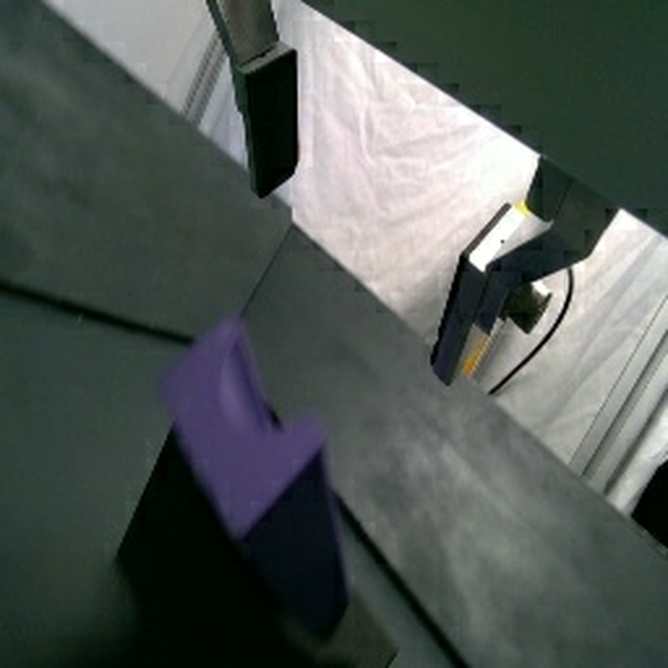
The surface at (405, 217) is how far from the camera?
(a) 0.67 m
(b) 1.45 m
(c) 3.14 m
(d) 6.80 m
(a) 0.67 m
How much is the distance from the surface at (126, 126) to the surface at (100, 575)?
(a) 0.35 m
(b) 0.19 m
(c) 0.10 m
(a) 0.35 m
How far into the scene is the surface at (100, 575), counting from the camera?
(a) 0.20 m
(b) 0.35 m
(a) 0.20 m
